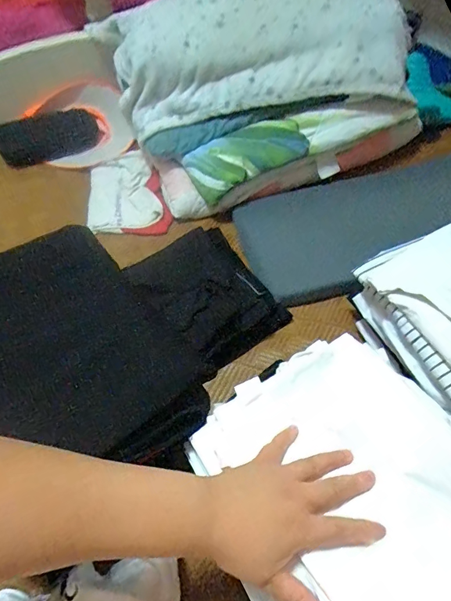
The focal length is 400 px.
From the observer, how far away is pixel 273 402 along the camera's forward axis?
0.428 meters

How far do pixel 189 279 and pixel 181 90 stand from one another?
0.365m

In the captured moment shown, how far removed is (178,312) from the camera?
2.005 feet

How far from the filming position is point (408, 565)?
339 mm

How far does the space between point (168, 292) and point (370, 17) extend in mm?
628

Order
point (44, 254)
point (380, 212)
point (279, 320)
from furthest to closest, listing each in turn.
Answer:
point (380, 212), point (279, 320), point (44, 254)

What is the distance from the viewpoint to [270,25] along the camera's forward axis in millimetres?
721

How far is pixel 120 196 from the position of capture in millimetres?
832

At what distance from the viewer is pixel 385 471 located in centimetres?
38.3

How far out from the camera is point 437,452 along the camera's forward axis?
39.8cm

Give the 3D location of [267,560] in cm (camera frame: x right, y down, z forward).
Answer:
(3.2, 20.2, 32.0)

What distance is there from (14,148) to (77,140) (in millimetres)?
155

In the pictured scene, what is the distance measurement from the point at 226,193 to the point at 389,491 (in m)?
0.570

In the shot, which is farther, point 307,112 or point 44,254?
point 307,112

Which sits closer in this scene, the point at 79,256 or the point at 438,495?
the point at 438,495

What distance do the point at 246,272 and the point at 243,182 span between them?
213 millimetres

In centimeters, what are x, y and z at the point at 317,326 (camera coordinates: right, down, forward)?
(15.5, 4.3, 68.1)

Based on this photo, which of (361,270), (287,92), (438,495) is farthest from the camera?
(287,92)

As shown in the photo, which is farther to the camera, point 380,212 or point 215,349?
point 380,212

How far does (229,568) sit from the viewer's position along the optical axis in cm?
31.5

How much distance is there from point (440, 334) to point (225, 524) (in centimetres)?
33.5

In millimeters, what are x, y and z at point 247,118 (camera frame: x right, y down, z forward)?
(41, -347, 750)

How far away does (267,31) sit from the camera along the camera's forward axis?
0.718 metres
